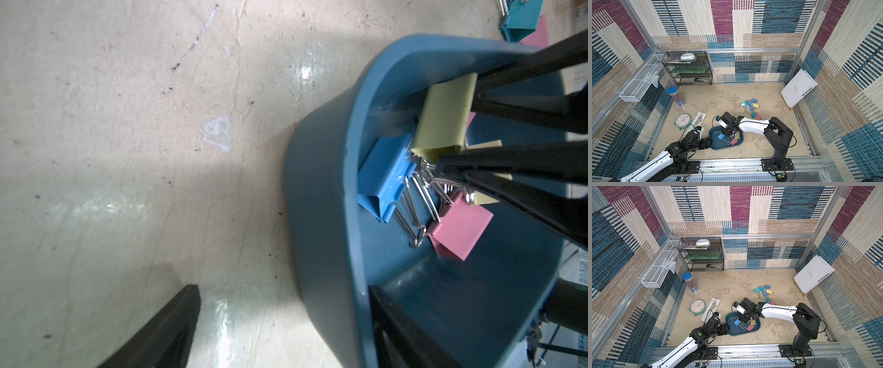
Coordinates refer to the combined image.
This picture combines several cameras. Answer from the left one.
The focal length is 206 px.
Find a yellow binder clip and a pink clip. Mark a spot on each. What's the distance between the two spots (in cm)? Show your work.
Yellow binder clip: pixel (444, 117), depth ≈ 11.8 cm
Pink clip: pixel (462, 230), depth ≈ 17.1 cm
Gap across the image ≈ 9.1 cm
Depth gap = 17.1 - 11.8 = 5.3 cm
Distance = √(gap across the image² + depth gap²) = √(9.1² + 5.3²) = 10.5 cm
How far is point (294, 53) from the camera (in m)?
0.121
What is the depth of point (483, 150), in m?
0.106
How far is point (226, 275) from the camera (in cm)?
10.6
